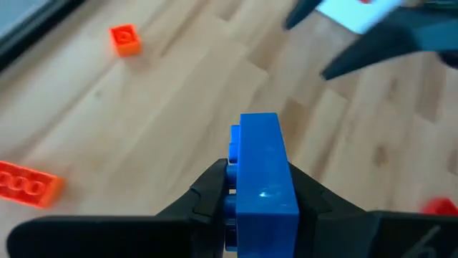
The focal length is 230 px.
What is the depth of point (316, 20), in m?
0.39
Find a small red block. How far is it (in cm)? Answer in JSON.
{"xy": [441, 206], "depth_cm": 29.6}
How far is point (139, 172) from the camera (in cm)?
26.6
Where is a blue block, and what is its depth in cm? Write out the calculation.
Pixel: (266, 203)
Opposite edges: (236, 185), (292, 185)
Size in pixels = 292 − 236 = 56 px
True size ≈ 1.8 cm
Depth = focal length × true size / size in pixels = 230 × 1.8 / 56 = 7.4 cm
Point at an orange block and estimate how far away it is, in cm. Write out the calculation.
Pixel: (31, 187)
Opposite edges: (23, 204), (32, 170)
Size in pixels = √((32 − 23)² + (204 − 170)²) = 35 px
True size ≈ 3.3 cm
Depth = focal length × true size / size in pixels = 230 × 3.3 / 35 = 21.7 cm
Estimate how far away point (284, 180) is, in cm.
7.9
